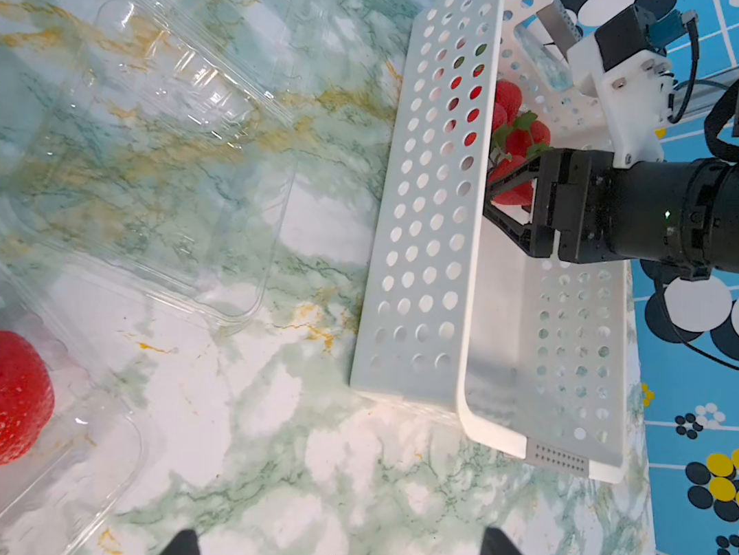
Is the gripper going to be short of the white basket at (503, 353) even after moving 40 cm in the direction it points?
Answer: No.
How far apart sideways are the gripper tips and the white basket at (503, 353), and in what direction? (in centimeters)
Answer: 14.4 cm right.
